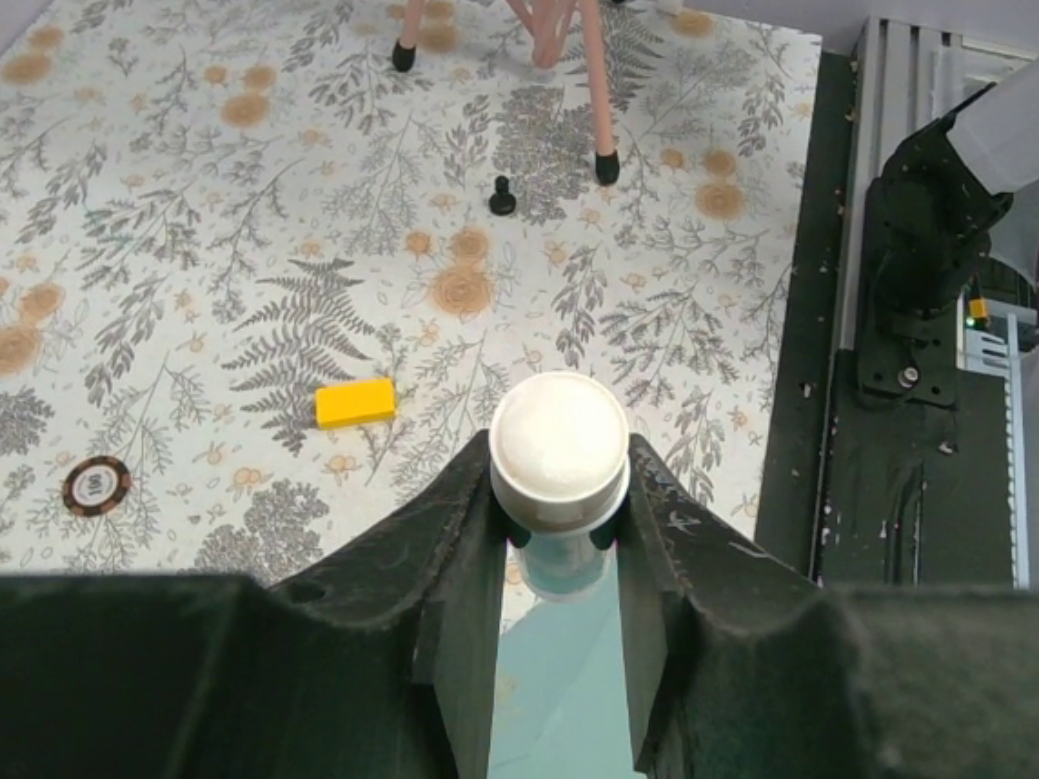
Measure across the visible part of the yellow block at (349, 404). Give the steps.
Physical span ≈ 5.2 cm
Edges: (317, 410), (395, 397)
Apparent span = √((395 − 317)² + (410 − 397)²) = 79 px
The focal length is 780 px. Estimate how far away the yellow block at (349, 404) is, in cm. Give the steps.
Distance = focal length × physical span / apparent span = 780 × 5.2 / 79 = 51.3 cm
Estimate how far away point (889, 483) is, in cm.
51.1
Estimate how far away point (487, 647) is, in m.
0.109
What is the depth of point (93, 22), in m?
0.705
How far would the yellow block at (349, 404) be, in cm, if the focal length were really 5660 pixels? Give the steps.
Distance = focal length × physical span / apparent span = 5660 × 5.2 / 79 = 372.6 cm
